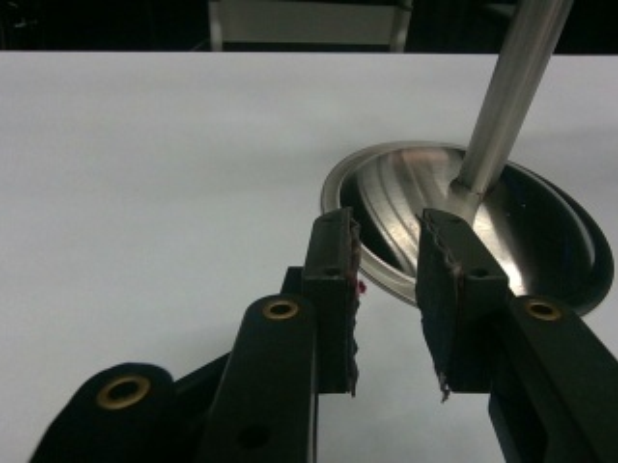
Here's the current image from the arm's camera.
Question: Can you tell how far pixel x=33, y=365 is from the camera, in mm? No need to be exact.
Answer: ~137 mm

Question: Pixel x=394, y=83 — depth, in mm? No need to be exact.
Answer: ~353 mm

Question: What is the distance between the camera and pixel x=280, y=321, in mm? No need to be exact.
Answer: ~70 mm

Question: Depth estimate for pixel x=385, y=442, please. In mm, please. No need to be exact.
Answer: ~123 mm

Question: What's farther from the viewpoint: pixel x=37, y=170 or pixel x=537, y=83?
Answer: pixel x=37, y=170

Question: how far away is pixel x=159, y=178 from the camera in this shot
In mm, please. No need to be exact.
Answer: ~218 mm

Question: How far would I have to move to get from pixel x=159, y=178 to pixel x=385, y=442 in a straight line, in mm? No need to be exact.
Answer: ~163 mm

